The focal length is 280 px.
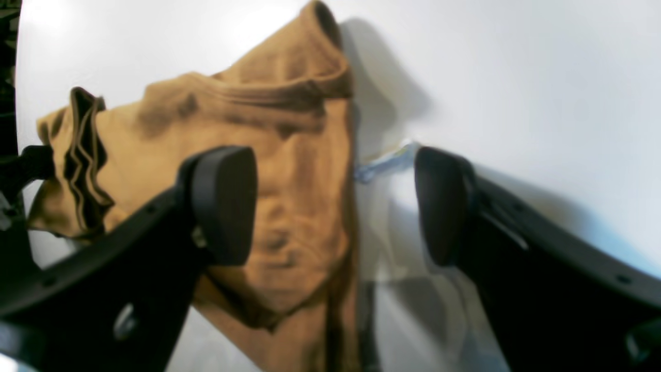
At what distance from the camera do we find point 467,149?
0.128 metres

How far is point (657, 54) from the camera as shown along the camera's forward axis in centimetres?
9.1

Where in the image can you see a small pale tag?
[384, 161]

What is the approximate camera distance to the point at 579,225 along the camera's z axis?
111 mm

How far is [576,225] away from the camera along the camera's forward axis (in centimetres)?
11.1

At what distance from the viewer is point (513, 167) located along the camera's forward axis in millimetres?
120

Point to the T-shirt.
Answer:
(299,170)

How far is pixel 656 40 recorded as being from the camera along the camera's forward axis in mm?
90

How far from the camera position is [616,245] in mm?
106

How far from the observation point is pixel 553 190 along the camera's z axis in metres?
0.115
